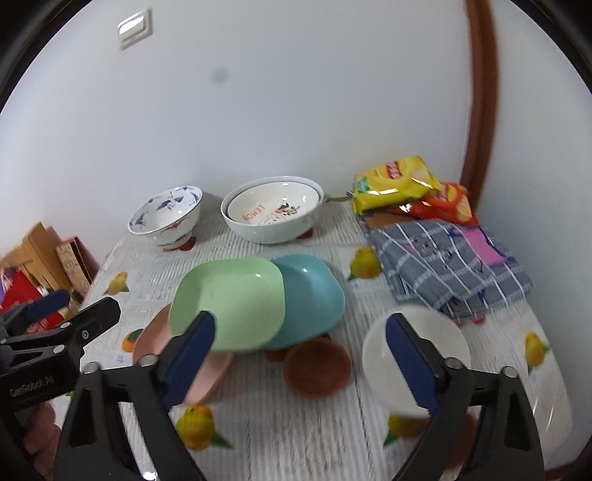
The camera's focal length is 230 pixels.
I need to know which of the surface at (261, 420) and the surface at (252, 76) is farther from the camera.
The surface at (252, 76).

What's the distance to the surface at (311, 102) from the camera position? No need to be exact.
40 centimetres.

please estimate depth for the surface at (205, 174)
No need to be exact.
48 centimetres.

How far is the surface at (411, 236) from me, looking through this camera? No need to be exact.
34 centimetres.

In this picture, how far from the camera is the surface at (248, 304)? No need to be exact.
28 centimetres.

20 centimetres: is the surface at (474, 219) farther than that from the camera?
Yes.

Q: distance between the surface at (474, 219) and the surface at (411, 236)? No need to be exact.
17 centimetres.

